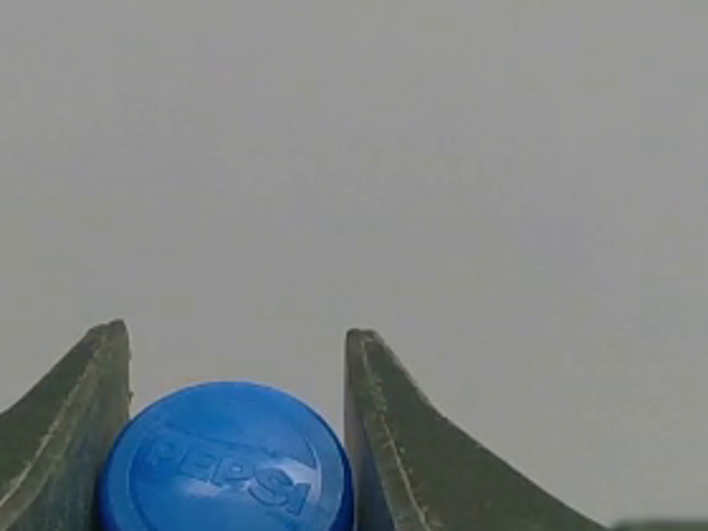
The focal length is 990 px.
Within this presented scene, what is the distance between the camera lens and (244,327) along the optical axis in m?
0.490

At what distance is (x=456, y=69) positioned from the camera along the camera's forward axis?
47.0cm

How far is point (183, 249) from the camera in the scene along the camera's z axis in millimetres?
477

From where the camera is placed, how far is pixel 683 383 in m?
0.533

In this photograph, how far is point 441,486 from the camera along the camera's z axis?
8.9 centimetres

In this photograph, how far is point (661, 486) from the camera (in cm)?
54.9
